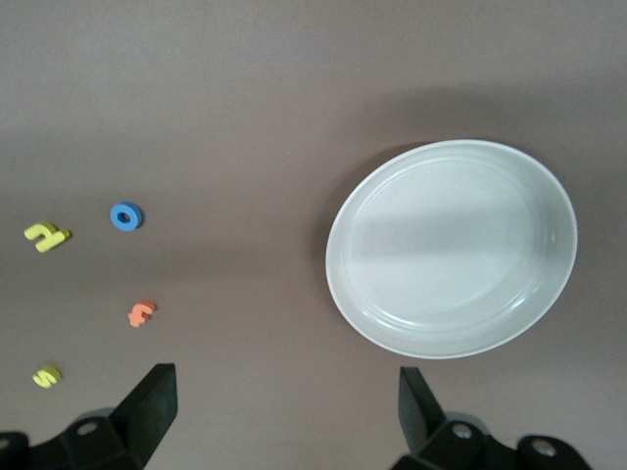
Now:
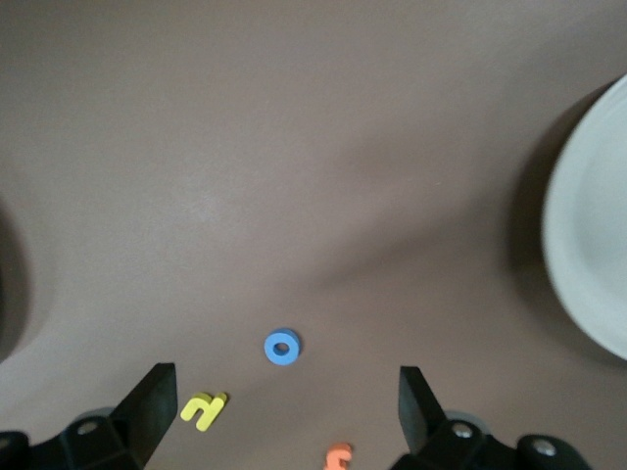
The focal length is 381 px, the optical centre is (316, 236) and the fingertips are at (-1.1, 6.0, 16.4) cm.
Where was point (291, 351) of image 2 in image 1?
[131, 222]
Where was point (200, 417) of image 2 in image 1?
[41, 241]
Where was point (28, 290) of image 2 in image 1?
out of view
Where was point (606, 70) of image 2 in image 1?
[426, 133]
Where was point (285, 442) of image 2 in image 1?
[106, 285]
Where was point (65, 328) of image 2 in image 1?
out of view
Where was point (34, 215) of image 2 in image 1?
out of view
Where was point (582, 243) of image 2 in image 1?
[355, 248]
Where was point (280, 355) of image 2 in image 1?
[121, 222]
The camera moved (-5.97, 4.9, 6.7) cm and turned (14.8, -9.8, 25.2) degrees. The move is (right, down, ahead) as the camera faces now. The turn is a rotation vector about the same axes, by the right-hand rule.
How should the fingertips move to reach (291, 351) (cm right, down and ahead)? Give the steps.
In image 1: (131, 222)
Lens distortion: small
Without the rotation = (131, 222) rotated by (-14.8, 9.8, -25.2) degrees = (230, 383)
Shift in x = 230 − 291 = -61 px
Pixels from centre = 230 − 316 = -86 px
Depth = (focal length × move right − pixels from centre × move ahead) ÷ shift = (381 × (-5.97) − (-86) × 6.7) ÷ (-61) = (-2274.57 − (-576.2)) ÷ (-61) = -1698.37 ÷ (-61) = 27.8 cm
Right of the camera = (x − centre x) × depth ÷ focal length = (291 − 316) × 27.8 ÷ 381 = -1.8 cm
Down from the camera = (y − centre y) × depth ÷ focal length = (351 − 236) × 27.8 ÷ 381 = 8.4 cm
Offset = (right, down, depth) − fingertips = (-1.8, 8.4, 27.8) − (-1.1, 6.0, 16.4) = (-0.7, 2.4, 11.4) cm
Between the fingers? no
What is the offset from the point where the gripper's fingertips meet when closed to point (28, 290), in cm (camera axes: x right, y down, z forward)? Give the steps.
In image 1: out of view, so can't triangulate
Depth ≈ 28.6 cm
Right of the camera ≈ -21.9 cm
Down from the camera ≈ 4.1 cm
Offset = (right, down, depth) − fingertips = (-21.9, 4.1, 28.6) − (-1.1, 6.0, 16.4) = (-20.8, -1.9, 12.2) cm
Between the fingers? no
